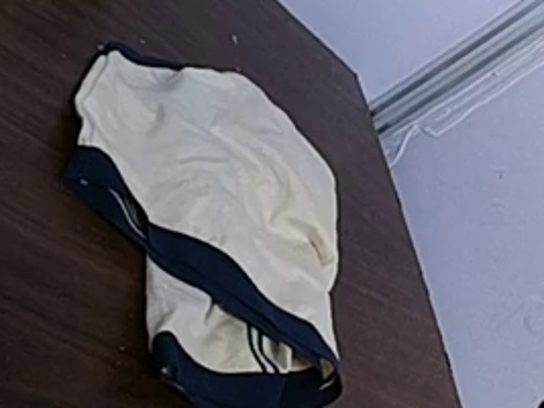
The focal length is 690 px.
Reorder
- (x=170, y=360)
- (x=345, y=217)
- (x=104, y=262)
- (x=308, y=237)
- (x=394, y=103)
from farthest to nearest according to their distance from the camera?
(x=394, y=103) → (x=345, y=217) → (x=308, y=237) → (x=104, y=262) → (x=170, y=360)

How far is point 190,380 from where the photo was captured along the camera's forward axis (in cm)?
26.4

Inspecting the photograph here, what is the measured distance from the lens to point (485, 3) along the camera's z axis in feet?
2.20

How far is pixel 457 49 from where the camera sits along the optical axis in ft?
2.30

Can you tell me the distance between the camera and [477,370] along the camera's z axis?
22.24 inches

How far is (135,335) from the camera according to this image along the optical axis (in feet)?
0.86

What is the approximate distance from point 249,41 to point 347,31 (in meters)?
0.19

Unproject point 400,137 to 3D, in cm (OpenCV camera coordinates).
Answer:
(13.9, -7.0, 73.7)

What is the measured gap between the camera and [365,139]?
0.62 m

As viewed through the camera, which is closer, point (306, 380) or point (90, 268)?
point (90, 268)

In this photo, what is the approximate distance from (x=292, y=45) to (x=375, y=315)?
0.26 m

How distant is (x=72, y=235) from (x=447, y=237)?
0.46m

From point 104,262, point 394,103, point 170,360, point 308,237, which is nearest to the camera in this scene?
point 170,360

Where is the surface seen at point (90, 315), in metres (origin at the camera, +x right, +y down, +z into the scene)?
(-0.066, 0.042, 0.246)

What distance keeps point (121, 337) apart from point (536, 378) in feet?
1.30

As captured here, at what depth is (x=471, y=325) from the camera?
59.0 cm

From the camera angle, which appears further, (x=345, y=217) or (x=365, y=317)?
(x=345, y=217)

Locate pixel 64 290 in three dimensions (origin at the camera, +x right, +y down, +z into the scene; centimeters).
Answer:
(-7.4, 3.2, 24.2)

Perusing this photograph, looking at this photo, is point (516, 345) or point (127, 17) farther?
point (516, 345)

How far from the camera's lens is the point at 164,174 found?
306 millimetres

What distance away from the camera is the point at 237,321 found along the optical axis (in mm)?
297

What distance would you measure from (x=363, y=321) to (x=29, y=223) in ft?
0.81

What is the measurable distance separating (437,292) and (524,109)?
0.20 meters
